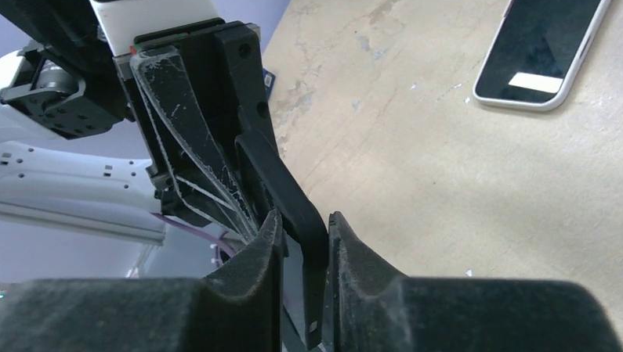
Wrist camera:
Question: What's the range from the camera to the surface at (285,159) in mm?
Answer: 534

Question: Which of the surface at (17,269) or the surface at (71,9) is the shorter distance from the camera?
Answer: surface at (71,9)

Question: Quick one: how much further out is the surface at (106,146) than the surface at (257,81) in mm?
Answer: 489

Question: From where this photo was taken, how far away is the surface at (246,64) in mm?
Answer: 182

